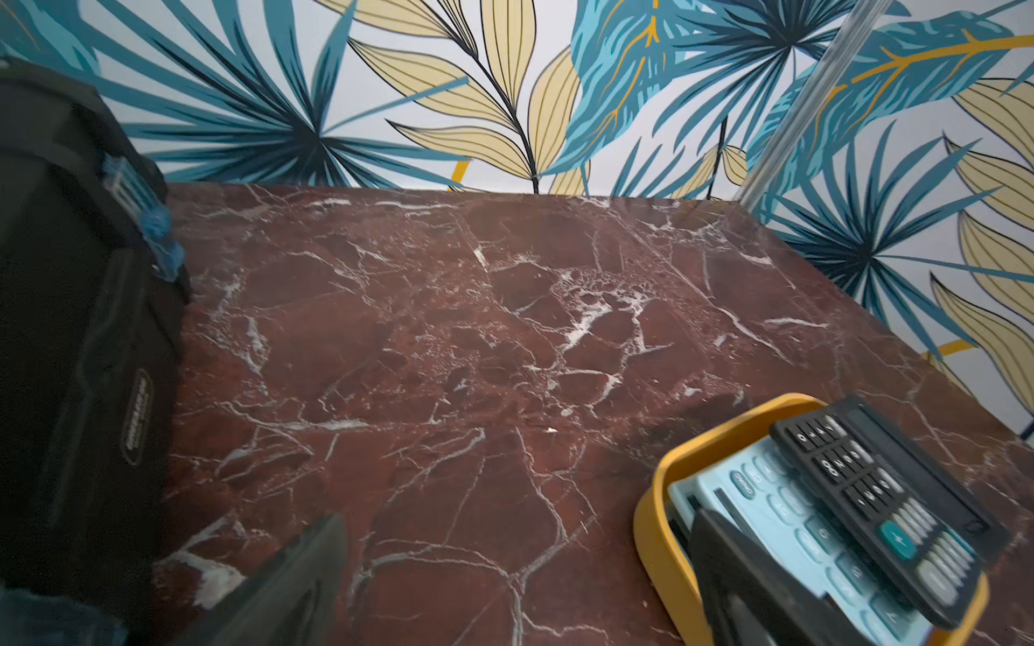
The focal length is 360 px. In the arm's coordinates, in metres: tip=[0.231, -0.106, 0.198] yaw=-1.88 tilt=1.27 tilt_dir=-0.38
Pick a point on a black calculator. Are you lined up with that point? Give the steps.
Black calculator: at (924, 530)
Going straight down, the gripper lands at: (442, 635)
Offset right in the image ~ 0.290 m
Offset up in the image ~ 0.045 m
Image right, in the arm's axes = (cos(yaw), sin(yaw)) = (cos(-1.88), sin(-1.88)) = (-0.304, -0.953)
Image up, in the arm's axes = (-sin(yaw), cos(yaw)) = (0.953, -0.304)
Move = offset right * image right + offset up * image up = 0.290 * (-0.304, -0.953) + 0.045 * (0.953, -0.304) = (-0.045, -0.290) m
New position = tip + move = (0.231, -0.106) + (-0.045, -0.290) = (0.186, -0.396) m
Distance to move = sqrt((-0.045)**2 + (-0.290)**2) = 0.293 m
Lined up (within 0.02 m)? 0.293 >= 0.02, so no
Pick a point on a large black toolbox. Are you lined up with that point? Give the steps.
Large black toolbox: at (91, 351)
Going straight down, the gripper lands at: (442, 635)
Offset right in the image ~ -0.203 m
Offset up in the image ~ 0.090 m
Image right, in the arm's axes = (cos(yaw), sin(yaw)) = (cos(-1.88), sin(-1.88)) = (-0.304, -0.953)
Image up, in the arm's axes = (-sin(yaw), cos(yaw)) = (0.953, -0.304)
Move = offset right * image right + offset up * image up = -0.203 * (-0.304, -0.953) + 0.090 * (0.953, -0.304) = (0.147, 0.166) m
New position = tip + move = (0.231, -0.106) + (0.147, 0.166) = (0.378, 0.060) m
Distance to move = sqrt(0.147**2 + 0.166**2) = 0.222 m
Lined up (within 0.02 m)? 0.222 >= 0.02, so no
